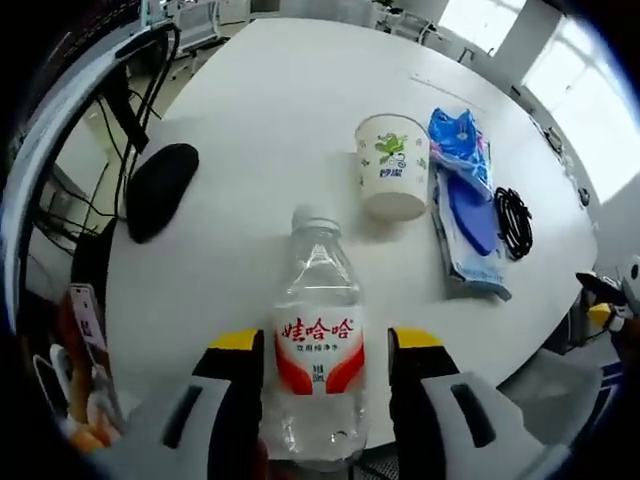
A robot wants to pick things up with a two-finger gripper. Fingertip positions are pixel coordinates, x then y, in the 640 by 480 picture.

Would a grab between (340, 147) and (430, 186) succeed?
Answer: Yes

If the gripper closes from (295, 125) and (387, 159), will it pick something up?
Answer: No

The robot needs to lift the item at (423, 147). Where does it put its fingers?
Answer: [[341, 139], [428, 194]]

